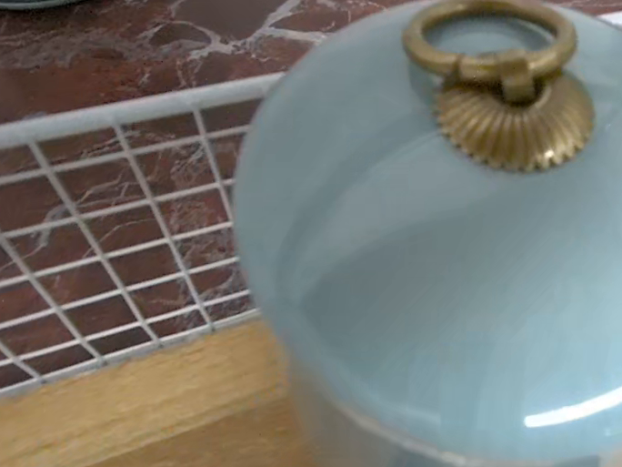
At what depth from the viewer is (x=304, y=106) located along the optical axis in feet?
0.292

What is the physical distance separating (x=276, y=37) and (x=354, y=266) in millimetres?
196

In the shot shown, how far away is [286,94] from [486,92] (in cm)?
2.9

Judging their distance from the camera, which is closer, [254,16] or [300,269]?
[300,269]

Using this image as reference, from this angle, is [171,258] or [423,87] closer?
[423,87]

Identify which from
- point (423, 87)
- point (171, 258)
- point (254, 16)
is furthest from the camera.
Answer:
point (254, 16)

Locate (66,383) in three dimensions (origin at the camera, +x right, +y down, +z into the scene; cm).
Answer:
(-5.5, 3.3, 17.3)

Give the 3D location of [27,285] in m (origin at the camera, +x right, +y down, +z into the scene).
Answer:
(-0.075, 0.013, 0.205)

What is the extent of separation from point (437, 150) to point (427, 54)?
0.014 m

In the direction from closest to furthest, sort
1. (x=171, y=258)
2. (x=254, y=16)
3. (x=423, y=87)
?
(x=423, y=87) < (x=171, y=258) < (x=254, y=16)

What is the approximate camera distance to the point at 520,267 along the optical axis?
6.7 centimetres

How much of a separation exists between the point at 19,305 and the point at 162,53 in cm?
10.0

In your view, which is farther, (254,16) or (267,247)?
(254,16)

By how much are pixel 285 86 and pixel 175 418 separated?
0.097 metres

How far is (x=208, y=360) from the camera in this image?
0.171 metres

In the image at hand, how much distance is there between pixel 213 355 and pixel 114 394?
23 millimetres

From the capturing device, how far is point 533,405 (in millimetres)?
63

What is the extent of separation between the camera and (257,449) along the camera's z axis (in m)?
0.157

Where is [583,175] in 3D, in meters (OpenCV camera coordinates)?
(0.034, -0.007, 0.071)

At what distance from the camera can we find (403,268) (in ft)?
0.235

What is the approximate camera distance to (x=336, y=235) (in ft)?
0.251

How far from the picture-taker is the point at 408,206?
0.246ft

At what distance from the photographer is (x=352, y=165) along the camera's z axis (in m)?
0.081
